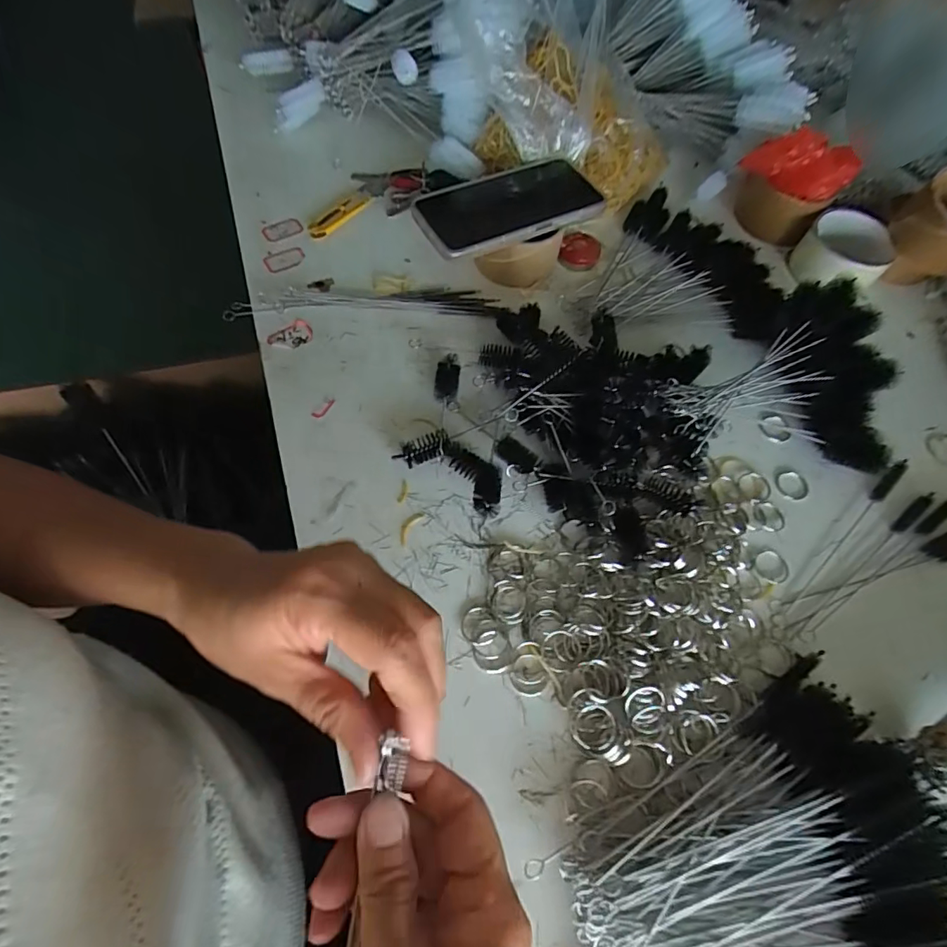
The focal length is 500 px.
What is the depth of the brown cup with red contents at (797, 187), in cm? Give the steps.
Edge pixels: (827, 138), (742, 228)
Real size ≈ 12.8 cm
Size in the image = √((827 − 742)² + (228 − 138)²) = 124 px
Depth = focal length × real size ÷ size in the image = 500 × 12.8 ÷ 124 = 51.6 cm
